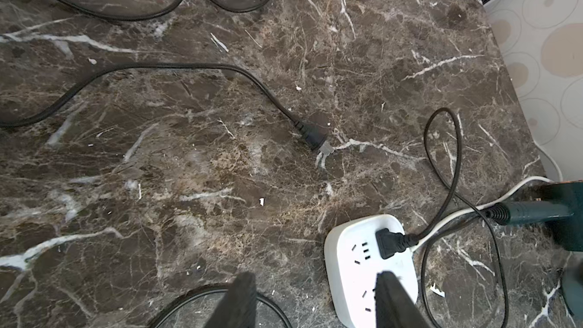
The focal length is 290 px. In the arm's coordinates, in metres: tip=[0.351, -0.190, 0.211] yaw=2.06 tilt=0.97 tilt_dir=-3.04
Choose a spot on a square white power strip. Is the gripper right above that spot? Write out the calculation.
Square white power strip: pixel (356, 263)
Spot straight below the gripper: (206, 269)
Gap right in the image ≈ 0.141 m
Gap up in the image ≈ 0.002 m
Image right, in the arm's axes = (cos(yaw), sin(yaw)) = (cos(2.06), sin(2.06)) = (-0.470, 0.883)
Image up, in the arm's axes = (-sin(yaw), cos(yaw)) = (-0.883, -0.470)
Move = gap right · image right + gap up · image up = 0.141 · (-0.470, 0.883) + 0.002 · (-0.883, -0.470) = (-0.068, 0.124) m
Goal = tip + move = (0.351, -0.190) + (-0.068, 0.124) = (0.283, -0.066) m
Length of the move = √((-0.068)² + 0.124²) = 0.141 m
Lined up (within 0.02 m)? 0.141 ≥ 0.02, so no
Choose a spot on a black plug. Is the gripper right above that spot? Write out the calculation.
Black plug: pixel (393, 242)
Spot straight below the gripper: (206, 269)
Gap right in the image ≈ 0.180 m
Gap up in the image ≈ 0.022 m
Image right, in the arm's axes = (cos(yaw), sin(yaw)) = (cos(2.06), sin(2.06)) = (-0.470, 0.883)
Image up, in the arm's axes = (-sin(yaw), cos(yaw)) = (-0.883, -0.470)
Move = gap right · image right + gap up · image up = 0.180 · (-0.470, 0.883) + 0.022 · (-0.883, -0.470) = (-0.104, 0.149) m
Goal = tip + move = (0.351, -0.190) + (-0.104, 0.149) = (0.247, -0.041) m
Length of the move = √((-0.104)² + 0.149²) = 0.182 m
Lined up (within 0.02 m)? 0.182 ≥ 0.02, so no
